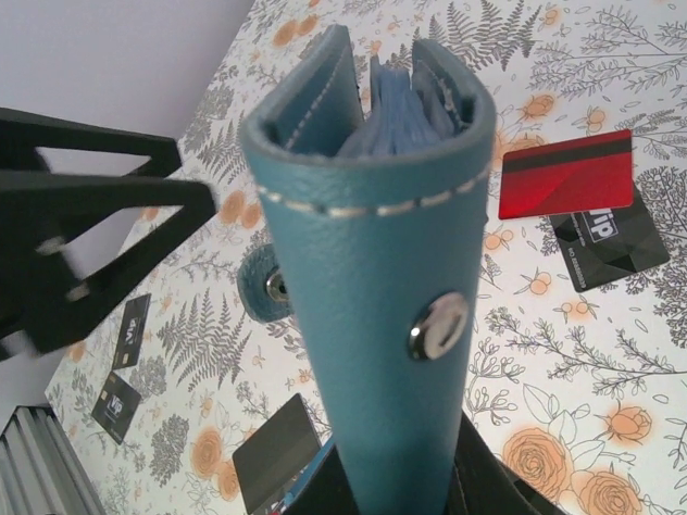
The red card located at x=571, y=176 is the target; the vertical direction the metal snap located at x=436, y=330 needs to travel in the image is up.
In the camera's frame, moving the metal snap located at x=436, y=330 to where the thin card located at x=120, y=397 is takes 31.7cm left, 13.9cm down and 46.4cm forward.
With the red card located at x=571, y=176 as the reference, the thin card located at x=120, y=397 lies to the left in the picture.
